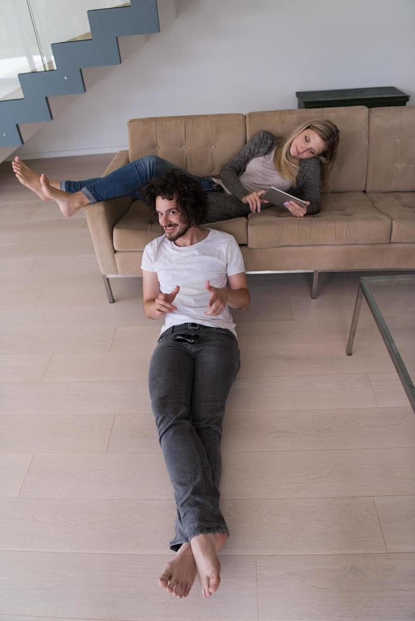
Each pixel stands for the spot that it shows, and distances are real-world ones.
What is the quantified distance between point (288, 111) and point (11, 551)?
2.28 meters

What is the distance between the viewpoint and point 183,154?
225 centimetres

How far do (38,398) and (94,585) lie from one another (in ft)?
2.61

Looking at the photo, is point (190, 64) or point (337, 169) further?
point (190, 64)

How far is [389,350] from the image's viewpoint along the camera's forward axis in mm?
1346

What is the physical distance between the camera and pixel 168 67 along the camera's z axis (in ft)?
11.8

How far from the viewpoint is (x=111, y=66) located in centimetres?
352

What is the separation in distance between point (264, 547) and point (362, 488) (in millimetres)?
372

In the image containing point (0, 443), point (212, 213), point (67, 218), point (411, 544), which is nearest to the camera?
point (411, 544)

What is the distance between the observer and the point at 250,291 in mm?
2238

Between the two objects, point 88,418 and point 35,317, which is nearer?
point 88,418

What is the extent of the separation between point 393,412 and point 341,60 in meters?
3.18

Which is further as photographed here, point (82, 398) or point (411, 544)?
point (82, 398)

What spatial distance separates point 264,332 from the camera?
1.95m

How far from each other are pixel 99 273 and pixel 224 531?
5.62ft

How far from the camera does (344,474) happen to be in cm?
137

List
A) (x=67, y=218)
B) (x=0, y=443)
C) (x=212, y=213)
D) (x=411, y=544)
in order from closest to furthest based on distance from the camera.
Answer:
(x=411, y=544) → (x=0, y=443) → (x=212, y=213) → (x=67, y=218)

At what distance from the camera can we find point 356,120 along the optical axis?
2.13 metres

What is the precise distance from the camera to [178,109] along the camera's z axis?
3805mm

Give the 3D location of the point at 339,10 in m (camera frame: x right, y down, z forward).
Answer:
(1.05, -2.39, 3.26)

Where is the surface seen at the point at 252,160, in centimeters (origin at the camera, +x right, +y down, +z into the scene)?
(23, -78, 212)

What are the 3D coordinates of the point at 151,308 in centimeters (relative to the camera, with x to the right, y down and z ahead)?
(-22, -1, 159)

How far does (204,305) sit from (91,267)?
1.18 m
